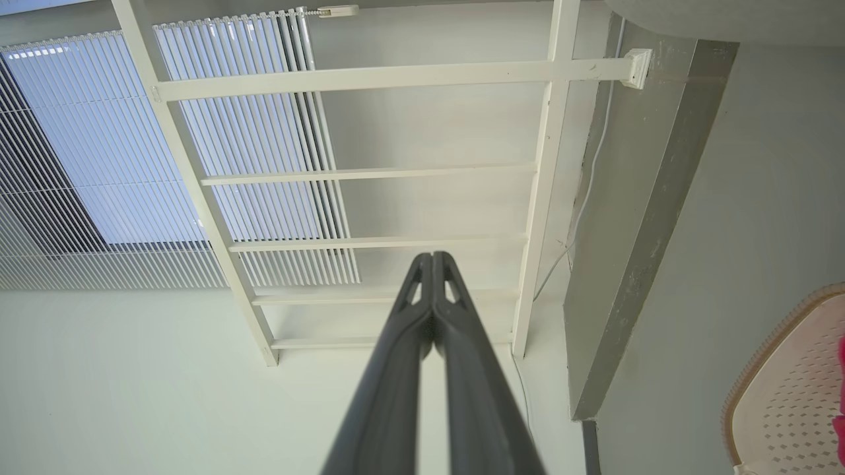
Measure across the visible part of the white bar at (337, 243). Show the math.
True size ≈ 84.0 cm
Endpoints: (229, 246), (525, 238)
Size in pixels = √((525 − 229)² + (246 − 238)²) = 296 px
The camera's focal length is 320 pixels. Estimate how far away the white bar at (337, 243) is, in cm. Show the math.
Distance = focal length × true size ÷ size in pixels = 320 × 84.0 ÷ 296 = 90.8 cm
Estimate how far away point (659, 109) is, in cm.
58.6
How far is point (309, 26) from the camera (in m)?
0.75
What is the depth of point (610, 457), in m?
0.94
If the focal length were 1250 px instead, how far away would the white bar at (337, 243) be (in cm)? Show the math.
Distance = focal length × true size ÷ size in pixels = 1250 × 84.0 ÷ 296 = 354.7 cm
